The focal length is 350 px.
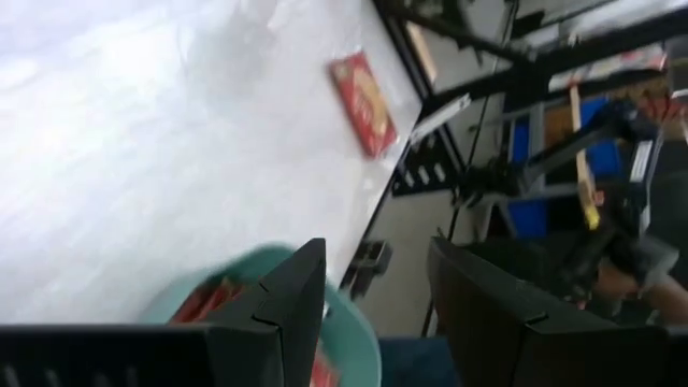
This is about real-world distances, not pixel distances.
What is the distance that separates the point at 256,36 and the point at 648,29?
1.955 feet

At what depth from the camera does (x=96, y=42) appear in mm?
277

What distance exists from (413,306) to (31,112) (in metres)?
2.218

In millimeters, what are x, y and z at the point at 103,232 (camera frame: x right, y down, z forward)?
(-185, 27, 262)

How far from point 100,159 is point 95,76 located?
0.067m

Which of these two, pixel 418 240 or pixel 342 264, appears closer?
pixel 342 264

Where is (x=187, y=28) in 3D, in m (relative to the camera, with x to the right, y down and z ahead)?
(-0.159, -0.169, 0.345)

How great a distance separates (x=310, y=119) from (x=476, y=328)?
42.2 cm

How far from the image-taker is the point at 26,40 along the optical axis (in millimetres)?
243

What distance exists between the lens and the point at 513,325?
0.202 ft

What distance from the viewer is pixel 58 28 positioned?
25.9 centimetres

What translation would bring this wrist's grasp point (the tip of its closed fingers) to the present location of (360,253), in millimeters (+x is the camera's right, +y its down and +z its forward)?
(9, 61, 386)

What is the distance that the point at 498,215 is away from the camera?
3.104m

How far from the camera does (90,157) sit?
0.263 m

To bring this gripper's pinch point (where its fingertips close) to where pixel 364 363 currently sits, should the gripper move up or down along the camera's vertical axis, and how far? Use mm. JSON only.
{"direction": "down", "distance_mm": 131}

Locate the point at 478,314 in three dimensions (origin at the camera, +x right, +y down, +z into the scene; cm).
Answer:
(2.8, 2.5, 7.4)

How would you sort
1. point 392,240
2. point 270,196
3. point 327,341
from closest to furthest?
point 327,341
point 270,196
point 392,240

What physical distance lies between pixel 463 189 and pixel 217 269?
0.716 metres

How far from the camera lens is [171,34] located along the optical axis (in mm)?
330

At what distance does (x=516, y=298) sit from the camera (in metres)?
0.067

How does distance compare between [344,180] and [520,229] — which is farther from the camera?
[520,229]

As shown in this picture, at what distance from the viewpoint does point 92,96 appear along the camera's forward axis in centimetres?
27.0

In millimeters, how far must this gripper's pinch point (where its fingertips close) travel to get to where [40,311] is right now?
250

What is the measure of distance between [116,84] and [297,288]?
0.986 ft

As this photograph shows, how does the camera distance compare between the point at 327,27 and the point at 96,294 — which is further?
the point at 327,27

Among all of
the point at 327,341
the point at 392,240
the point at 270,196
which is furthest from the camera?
the point at 392,240

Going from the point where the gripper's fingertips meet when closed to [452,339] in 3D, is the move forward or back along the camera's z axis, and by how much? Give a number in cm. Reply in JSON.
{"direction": "back", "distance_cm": 1.9}
